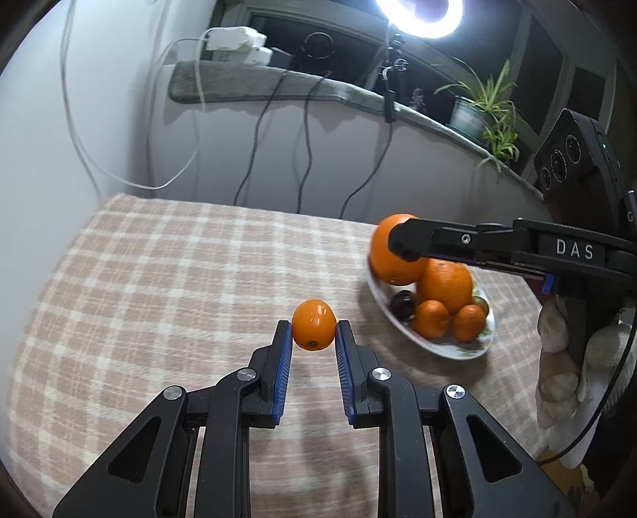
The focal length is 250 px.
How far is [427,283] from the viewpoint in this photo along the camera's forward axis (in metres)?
0.23

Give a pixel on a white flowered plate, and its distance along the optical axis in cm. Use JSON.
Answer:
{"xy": [457, 351], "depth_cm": 19.5}

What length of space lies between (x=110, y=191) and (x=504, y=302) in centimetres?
67.4

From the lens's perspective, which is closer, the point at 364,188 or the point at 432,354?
the point at 432,354

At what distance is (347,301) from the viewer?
0.24 metres

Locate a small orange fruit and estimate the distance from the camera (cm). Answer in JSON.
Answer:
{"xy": [313, 325], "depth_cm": 11.6}

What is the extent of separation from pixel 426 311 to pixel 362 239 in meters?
0.16

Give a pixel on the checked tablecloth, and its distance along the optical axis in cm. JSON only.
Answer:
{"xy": [159, 279], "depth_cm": 19.9}

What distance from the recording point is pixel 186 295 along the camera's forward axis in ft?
0.65

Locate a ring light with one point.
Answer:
(419, 15)

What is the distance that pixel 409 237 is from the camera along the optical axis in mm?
131

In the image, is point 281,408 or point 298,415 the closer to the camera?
point 281,408

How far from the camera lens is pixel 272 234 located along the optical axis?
0.944ft

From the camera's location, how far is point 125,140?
0.28m

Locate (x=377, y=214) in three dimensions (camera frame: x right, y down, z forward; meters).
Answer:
(0.159, -0.126, 0.586)

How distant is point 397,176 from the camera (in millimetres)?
516

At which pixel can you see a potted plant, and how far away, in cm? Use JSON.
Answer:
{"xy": [485, 116], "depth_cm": 44.2}

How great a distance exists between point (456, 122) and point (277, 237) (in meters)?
0.63

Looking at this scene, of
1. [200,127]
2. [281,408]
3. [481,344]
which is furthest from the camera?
[200,127]

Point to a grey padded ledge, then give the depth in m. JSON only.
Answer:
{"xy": [255, 82], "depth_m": 0.332}

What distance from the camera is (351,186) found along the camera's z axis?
52.3 centimetres

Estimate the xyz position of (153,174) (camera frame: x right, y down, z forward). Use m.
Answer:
(-0.340, -0.192, 0.411)

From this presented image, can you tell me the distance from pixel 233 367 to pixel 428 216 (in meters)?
0.62
